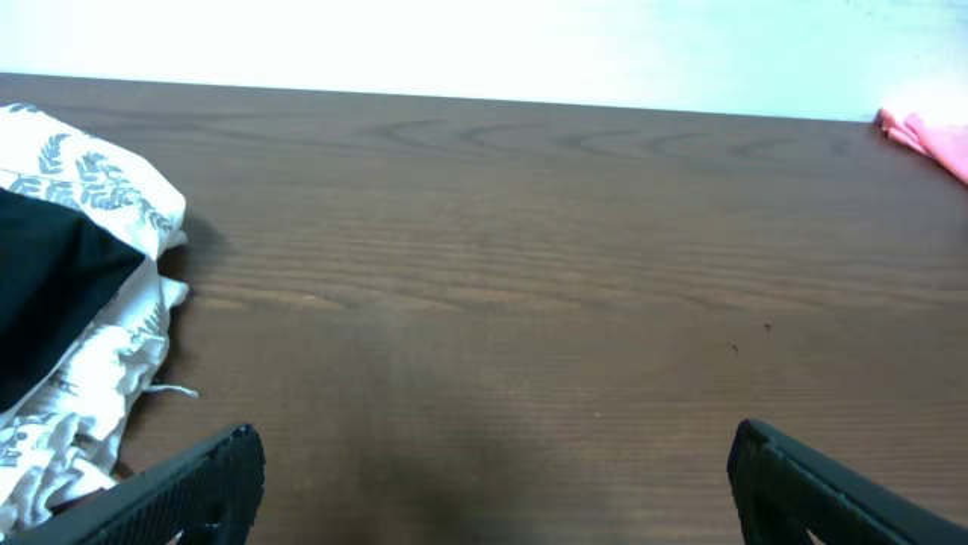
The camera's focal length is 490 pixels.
Query: Tell me whether the black garment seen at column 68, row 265 is left or right of the end effector.
Result: Left.
Query: After going 9 cm forward, am I still short of the black garment? (Y/N)
Result: Y.
